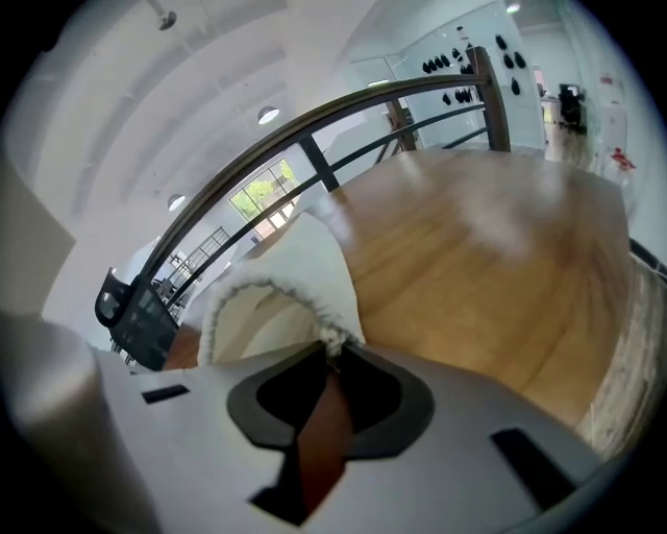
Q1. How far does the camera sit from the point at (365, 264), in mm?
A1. 169 millimeters from the camera.

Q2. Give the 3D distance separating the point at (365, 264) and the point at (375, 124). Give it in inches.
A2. ~100.8 inches

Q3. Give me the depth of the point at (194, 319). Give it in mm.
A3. Close to 349 millimeters.

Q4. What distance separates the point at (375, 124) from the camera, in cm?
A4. The camera is 173.9 centimeters from the point at (375, 124).

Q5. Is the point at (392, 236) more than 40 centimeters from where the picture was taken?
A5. nope

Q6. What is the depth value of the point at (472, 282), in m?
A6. I'd say 0.094 meters.

